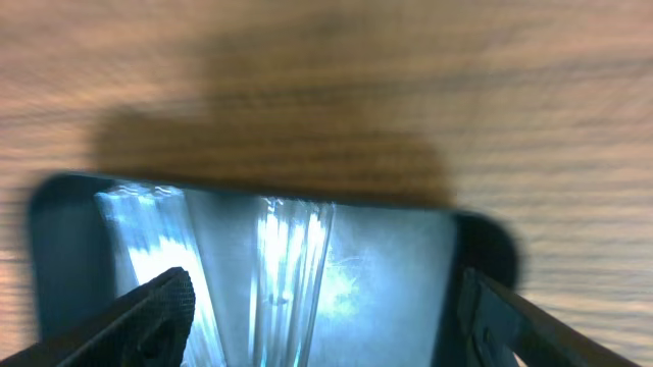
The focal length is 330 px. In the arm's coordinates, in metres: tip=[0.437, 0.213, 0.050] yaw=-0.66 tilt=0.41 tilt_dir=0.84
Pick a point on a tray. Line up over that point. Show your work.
Tray: at (66, 256)
Spot straight below the gripper: (334, 222)
Offset right in the image: about -0.125 m
Offset up in the image: about -0.011 m
Image right, in the arm's axes = (cos(yaw), sin(yaw)) = (cos(-0.66), sin(-0.66)) = (0.790, -0.613)
Image up, in the arm's axes = (-sin(yaw), cos(yaw)) = (0.613, 0.790)
Move = offset right * image right + offset up * image up = -0.125 * (0.790, -0.613) + (-0.011) * (0.613, 0.790) = (-0.105, 0.068) m
Goal = tip + move = (0.437, 0.213) + (-0.105, 0.068) = (0.332, 0.281) m
Distance to move = sqrt((-0.105)^2 + 0.068^2) = 0.125 m
Lined up already (within 0.02 m)? 0.125 >= 0.02, so no
